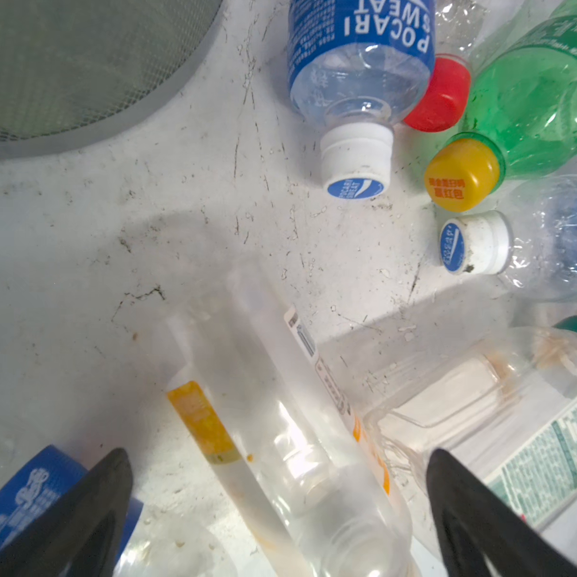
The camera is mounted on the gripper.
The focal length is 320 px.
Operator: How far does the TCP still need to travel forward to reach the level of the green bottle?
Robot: 107 millimeters.
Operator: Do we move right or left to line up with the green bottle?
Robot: Right.
